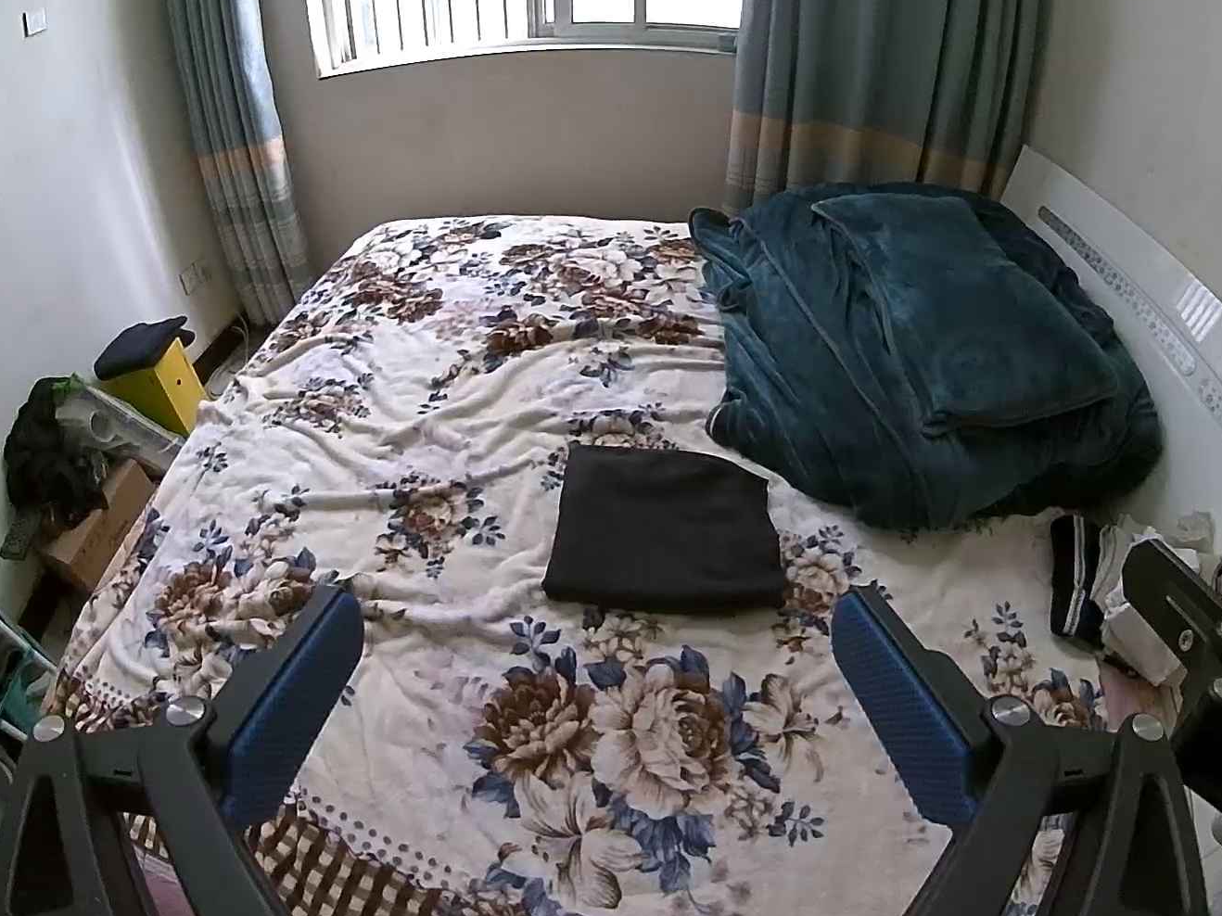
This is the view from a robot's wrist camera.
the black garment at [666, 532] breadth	12.0 inches
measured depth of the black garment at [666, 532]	29.6 inches
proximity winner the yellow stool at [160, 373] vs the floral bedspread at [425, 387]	the floral bedspread
